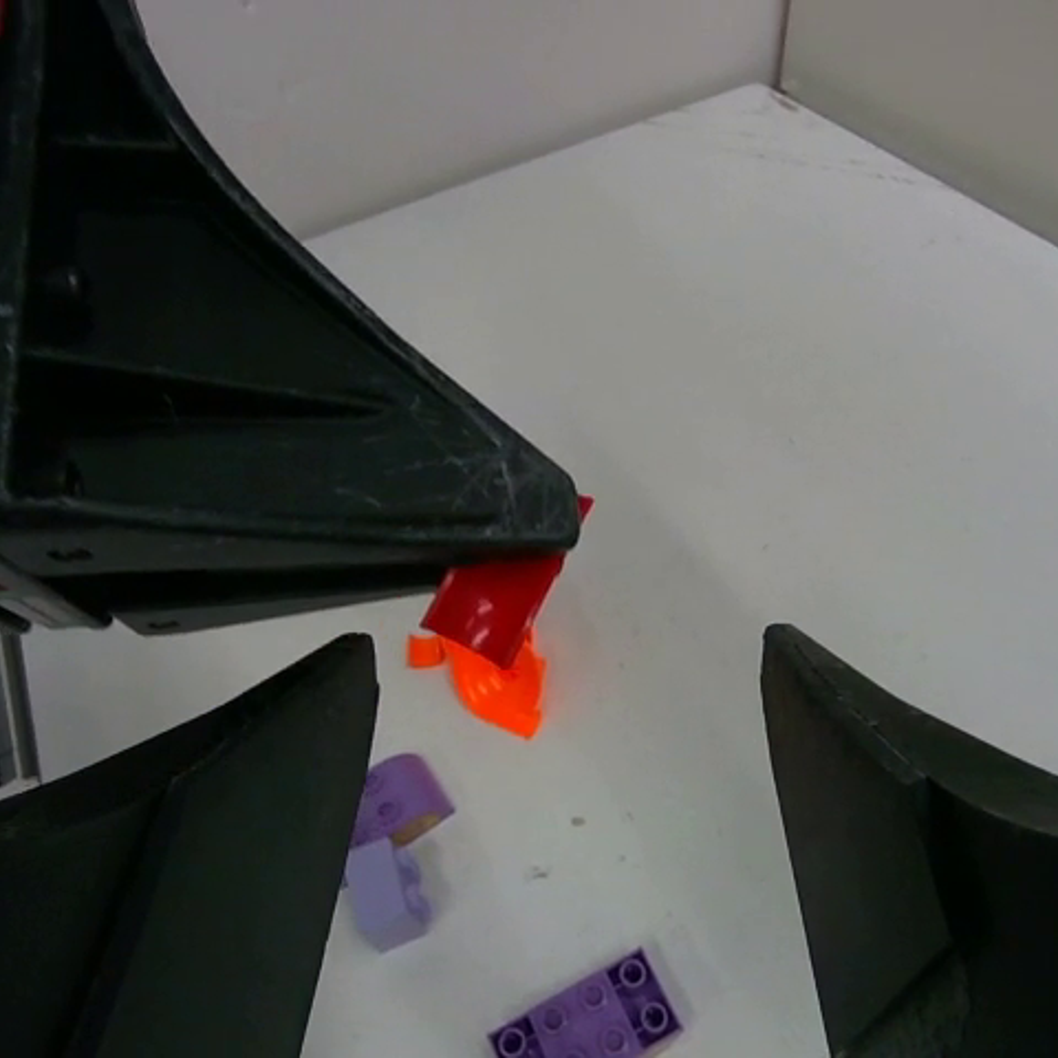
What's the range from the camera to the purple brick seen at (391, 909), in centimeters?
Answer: That's 32.6 centimeters.
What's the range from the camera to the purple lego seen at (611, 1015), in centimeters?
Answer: That's 30.7 centimeters.
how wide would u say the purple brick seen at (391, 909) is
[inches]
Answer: Maybe 1.0 inches.
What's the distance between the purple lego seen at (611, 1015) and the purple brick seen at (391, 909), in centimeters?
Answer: Just about 9.0 centimeters.
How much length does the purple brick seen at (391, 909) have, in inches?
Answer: Estimated 1.6 inches.
